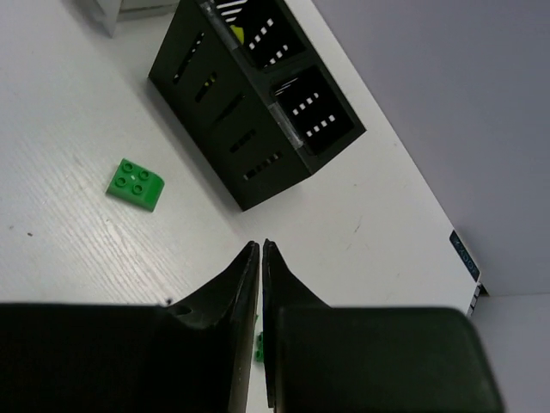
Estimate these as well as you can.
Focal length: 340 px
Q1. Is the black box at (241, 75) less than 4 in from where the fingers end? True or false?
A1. false

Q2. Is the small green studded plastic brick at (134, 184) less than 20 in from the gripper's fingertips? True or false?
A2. true

